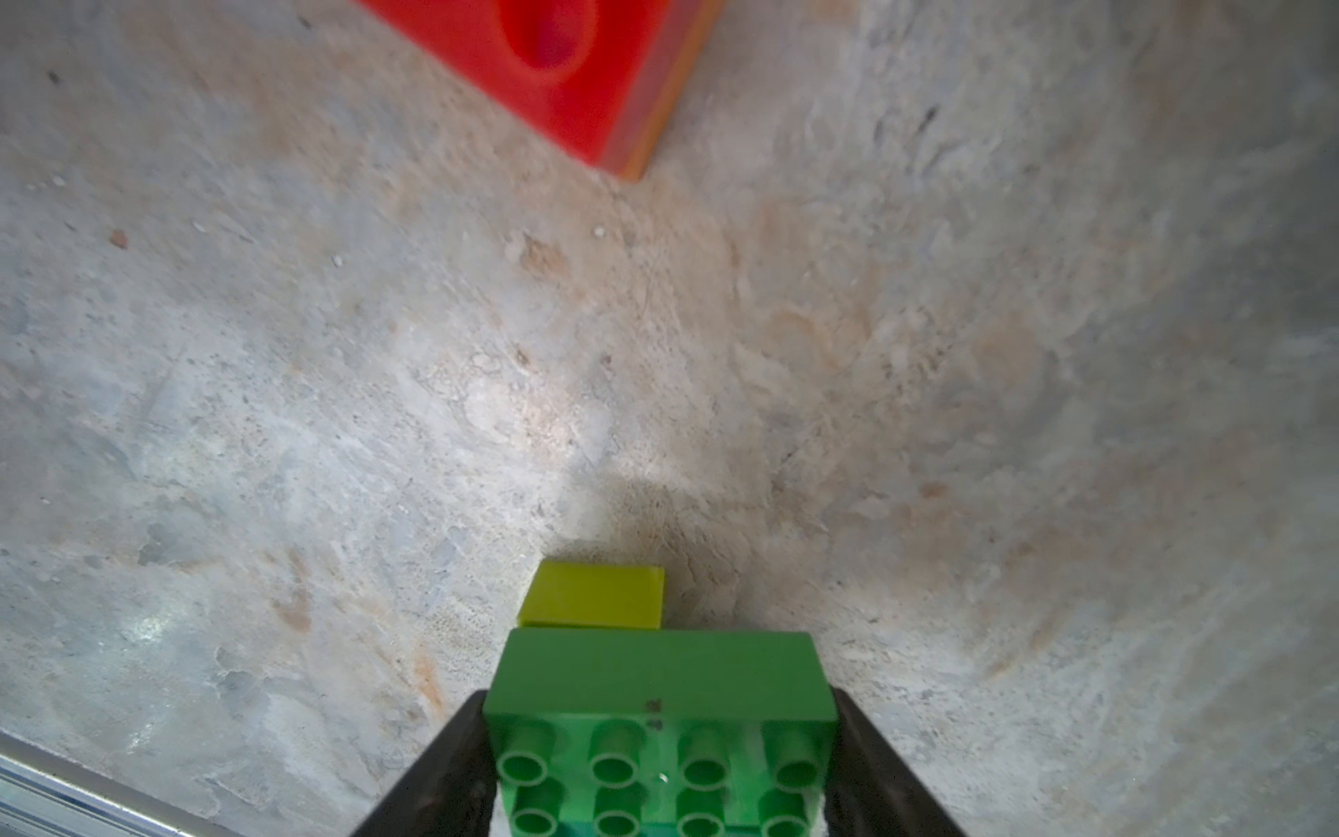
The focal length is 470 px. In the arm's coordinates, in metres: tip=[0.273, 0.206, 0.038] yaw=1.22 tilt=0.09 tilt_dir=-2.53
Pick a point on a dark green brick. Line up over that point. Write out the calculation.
Dark green brick: at (657, 674)
Where the gripper would land: (651, 711)
Gap right in the image ≈ 0.001 m
Gap up in the image ≈ 0.016 m
Image right, in the arm's axes = (cos(yaw), sin(yaw)) = (cos(1.22), sin(1.22)) = (0.344, 0.939)
Image up, in the arm's axes = (-sin(yaw), cos(yaw)) = (-0.939, 0.344)
Move = gap right * image right + gap up * image up = 0.001 * (0.344, 0.939) + 0.016 * (-0.939, 0.344) = (-0.015, 0.006) m
New position = tip + move = (0.273, 0.206) + (-0.015, 0.006) = (0.258, 0.212) m
Length of the move = sqrt((-0.015)^2 + 0.006^2) = 0.016 m
Lined up to begin with (within 0.02 m)? 0.016 < 0.02, so yes
